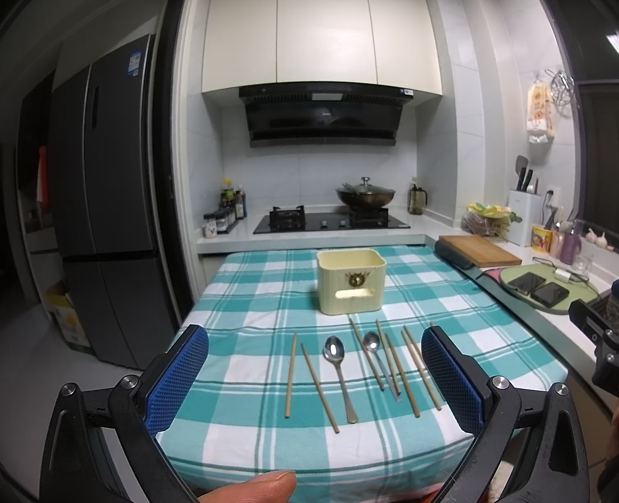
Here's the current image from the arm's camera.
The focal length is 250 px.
[request] How distant is the spot at pixel (125, 110) from the spot at pixel (123, 357)?
(A) 141.5 cm (B) 240.1 cm
[reply] A
[request] Let me know the depth of the spot at pixel (123, 357).
(A) 51.6 cm (B) 78.5 cm (C) 119.4 cm
[reply] C
[request] How far do you reckon the spot at pixel (189, 306) is from the spot at pixel (186, 376)?
(A) 56.5 cm (B) 112.4 cm
[reply] B
